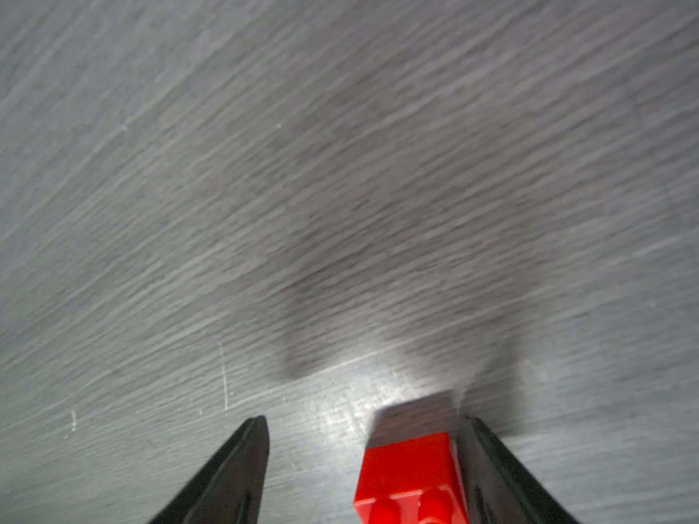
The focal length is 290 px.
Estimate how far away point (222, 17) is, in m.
0.081
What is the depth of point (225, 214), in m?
0.096
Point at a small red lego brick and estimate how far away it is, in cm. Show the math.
Position in the image: (408, 484)
Endpoints: (355, 497), (458, 477)
Apparent size = sqrt((458 - 355)**2 + (497 - 477)**2) = 105 px
Actual size ~ 3.2 cm
Distance from the camera = focal length * actual size / apparent size = 290 * 3.2 / 105 = 8.8 cm
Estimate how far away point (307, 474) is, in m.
0.116
